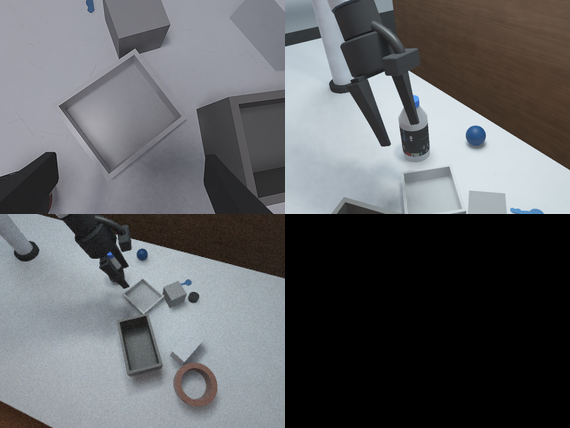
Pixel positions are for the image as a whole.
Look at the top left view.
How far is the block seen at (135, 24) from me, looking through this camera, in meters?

0.197 m.

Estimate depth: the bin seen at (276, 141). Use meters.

0.249 m.

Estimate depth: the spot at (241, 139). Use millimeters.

168 mm.

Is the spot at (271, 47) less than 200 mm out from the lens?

No.

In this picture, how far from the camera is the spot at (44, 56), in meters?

0.237 m.

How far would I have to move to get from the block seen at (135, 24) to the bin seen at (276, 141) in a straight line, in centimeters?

21.6 cm.

